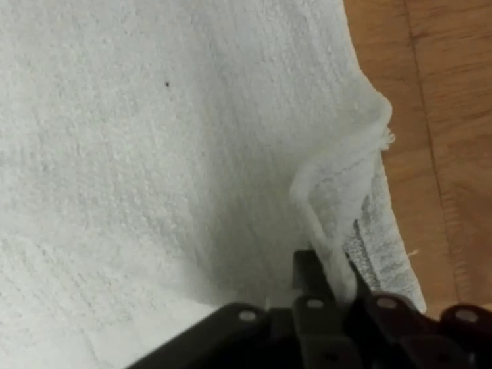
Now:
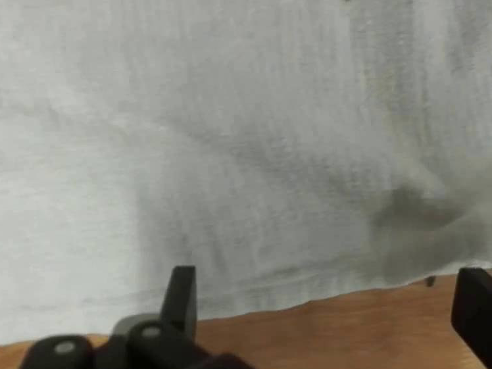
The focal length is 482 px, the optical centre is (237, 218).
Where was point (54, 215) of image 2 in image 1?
out of view
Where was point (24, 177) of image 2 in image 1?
out of view
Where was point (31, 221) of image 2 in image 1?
out of view
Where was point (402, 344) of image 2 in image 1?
out of view
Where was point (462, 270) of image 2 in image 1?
on the gripper
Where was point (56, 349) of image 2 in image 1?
on the gripper
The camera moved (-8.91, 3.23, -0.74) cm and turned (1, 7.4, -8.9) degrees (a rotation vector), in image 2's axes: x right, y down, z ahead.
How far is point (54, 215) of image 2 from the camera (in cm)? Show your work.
Same point in image 1: out of view, so can't triangulate
Estimated depth ~ 21.0 cm
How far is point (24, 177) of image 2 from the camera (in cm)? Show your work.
Same point in image 1: out of view, so can't triangulate
Estimated depth ~ 20.5 cm
